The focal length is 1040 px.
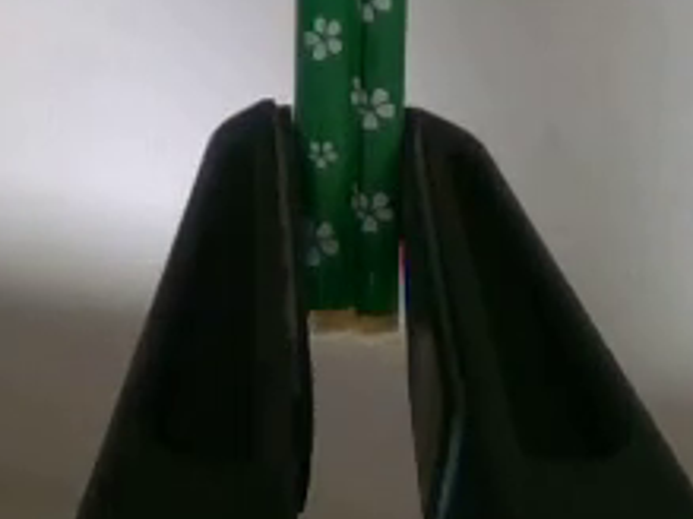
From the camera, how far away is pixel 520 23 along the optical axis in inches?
7.84

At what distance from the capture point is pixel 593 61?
204 millimetres

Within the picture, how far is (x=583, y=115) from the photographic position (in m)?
0.211

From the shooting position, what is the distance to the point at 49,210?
0.225 metres

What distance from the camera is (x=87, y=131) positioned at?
21.4 cm

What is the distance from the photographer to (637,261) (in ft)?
0.761

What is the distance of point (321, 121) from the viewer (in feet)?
0.380

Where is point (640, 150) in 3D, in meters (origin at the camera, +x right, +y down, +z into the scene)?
(0.060, -0.023, 0.215)

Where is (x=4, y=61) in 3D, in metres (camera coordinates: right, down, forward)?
(-0.070, -0.041, 0.205)

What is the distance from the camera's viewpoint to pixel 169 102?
210mm

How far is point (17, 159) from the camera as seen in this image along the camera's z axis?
0.218 metres

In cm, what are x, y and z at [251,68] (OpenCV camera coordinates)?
(-1.9, -3.9, 20.6)
